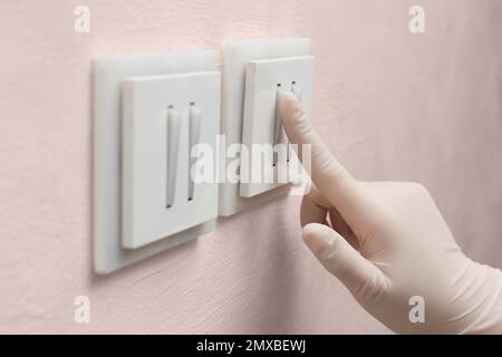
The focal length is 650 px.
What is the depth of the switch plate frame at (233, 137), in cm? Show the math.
Edges: (241, 39), (236, 212)
Physical span ≈ 11.9 cm
Span in pixels = √((241 − 236)² + (212 − 39)²) = 173 px
Distance from the camera = focal length × physical span / span in pixels = 650 × 11.9 / 173 = 44.7 cm
